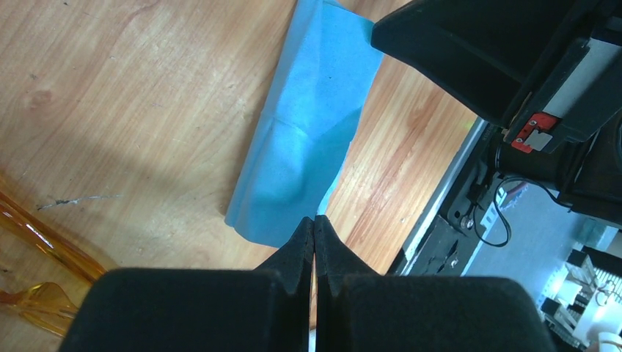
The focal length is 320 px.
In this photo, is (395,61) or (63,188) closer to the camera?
(63,188)

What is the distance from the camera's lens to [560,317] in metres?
0.646

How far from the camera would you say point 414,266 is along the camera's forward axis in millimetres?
306

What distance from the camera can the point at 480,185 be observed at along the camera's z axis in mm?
316

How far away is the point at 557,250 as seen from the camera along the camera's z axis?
0.567 m

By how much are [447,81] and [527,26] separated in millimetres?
38

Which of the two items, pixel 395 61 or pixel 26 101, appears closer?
pixel 26 101

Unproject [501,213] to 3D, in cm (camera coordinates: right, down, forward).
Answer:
(21.7, 4.1, 36.9)

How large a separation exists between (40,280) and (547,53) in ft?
0.721

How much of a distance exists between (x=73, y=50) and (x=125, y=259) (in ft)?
0.312

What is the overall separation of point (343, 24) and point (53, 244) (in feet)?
0.562

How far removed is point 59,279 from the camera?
0.459 ft

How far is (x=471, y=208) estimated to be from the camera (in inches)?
12.68

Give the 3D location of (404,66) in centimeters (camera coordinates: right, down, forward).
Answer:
(6.1, -7.9, 22.0)

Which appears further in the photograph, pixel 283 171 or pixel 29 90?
pixel 283 171

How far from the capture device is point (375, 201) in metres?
0.246

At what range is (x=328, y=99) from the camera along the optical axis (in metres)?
0.177

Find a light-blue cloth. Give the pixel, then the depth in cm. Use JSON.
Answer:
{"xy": [308, 140], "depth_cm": 17.3}
